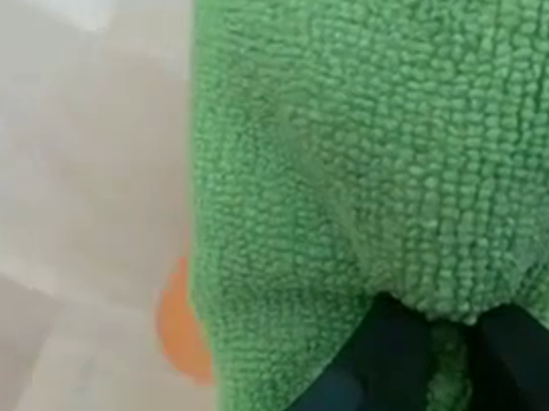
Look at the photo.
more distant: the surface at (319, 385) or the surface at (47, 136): the surface at (47, 136)
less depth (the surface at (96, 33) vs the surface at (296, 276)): the surface at (296, 276)
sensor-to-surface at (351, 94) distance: 8.8cm
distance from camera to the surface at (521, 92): 8.3cm
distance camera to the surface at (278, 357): 10.2cm
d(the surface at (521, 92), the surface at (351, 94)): 2.3cm
